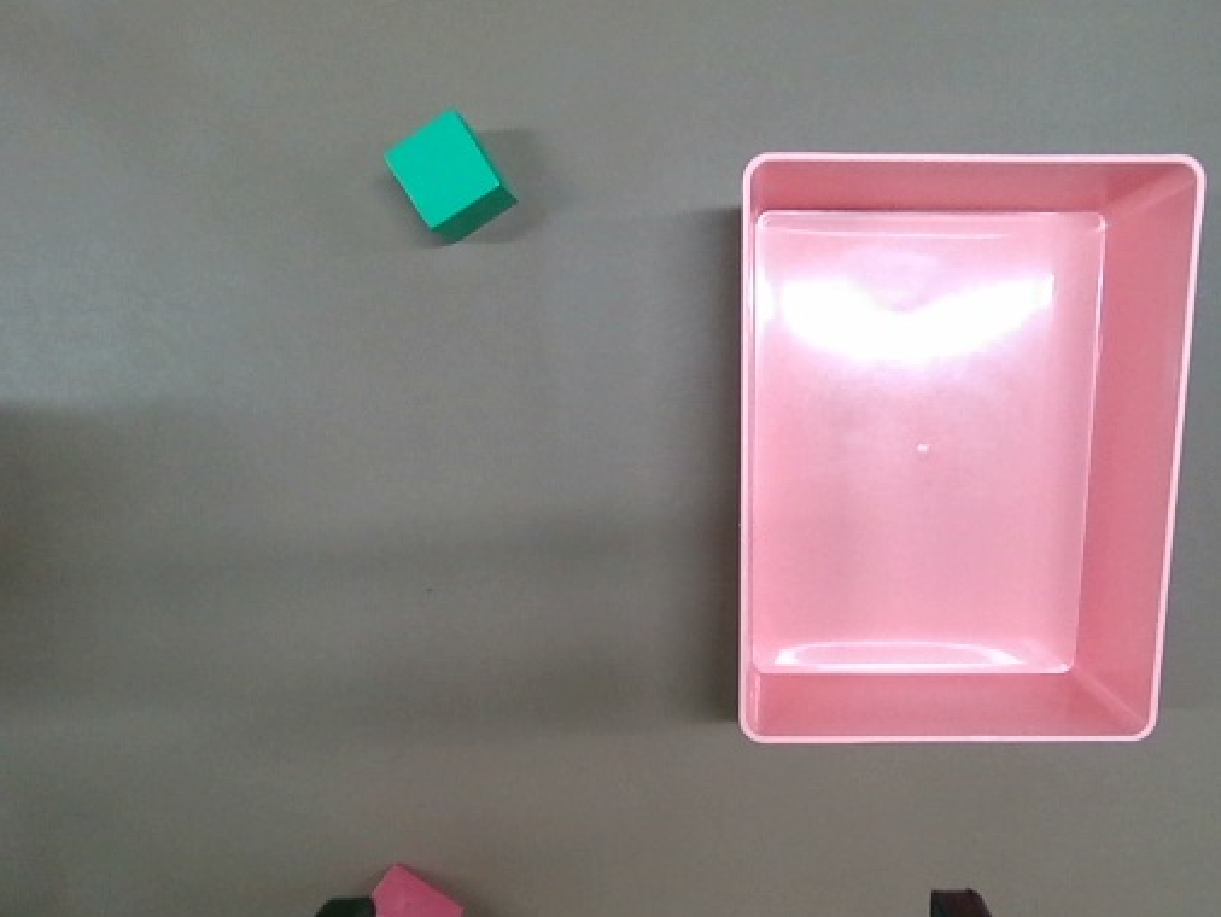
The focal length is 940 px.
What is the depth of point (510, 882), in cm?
66.4
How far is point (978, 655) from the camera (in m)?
0.631
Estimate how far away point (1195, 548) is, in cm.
61.5
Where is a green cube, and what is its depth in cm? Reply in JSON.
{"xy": [452, 182], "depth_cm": 52.5}
